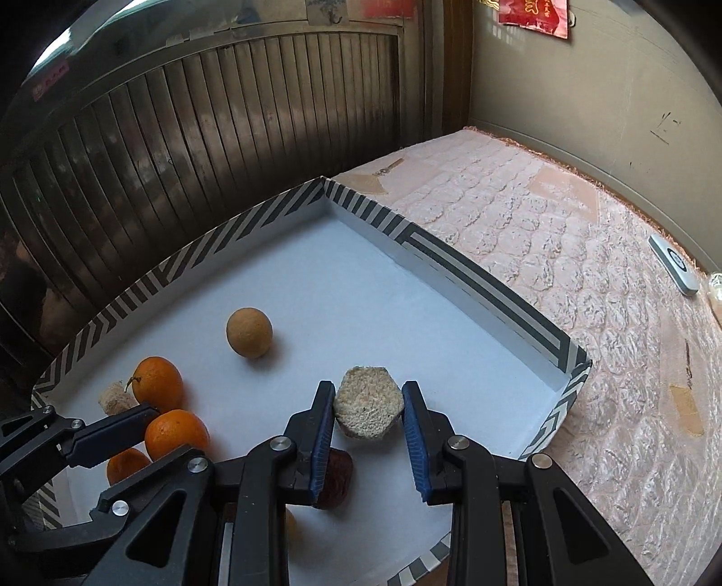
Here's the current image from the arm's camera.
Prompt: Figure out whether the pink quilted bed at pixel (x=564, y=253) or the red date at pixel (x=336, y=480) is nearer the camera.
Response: The red date.

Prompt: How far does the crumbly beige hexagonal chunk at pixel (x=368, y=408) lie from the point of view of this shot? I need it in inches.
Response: 4.4 inches.

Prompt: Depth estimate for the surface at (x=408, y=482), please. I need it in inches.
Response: 4.2 inches.

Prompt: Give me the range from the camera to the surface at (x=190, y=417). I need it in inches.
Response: 4.2 inches.

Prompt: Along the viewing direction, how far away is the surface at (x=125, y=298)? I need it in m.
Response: 0.148 meters.

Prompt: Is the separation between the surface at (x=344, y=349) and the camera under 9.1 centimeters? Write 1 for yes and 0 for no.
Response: 0

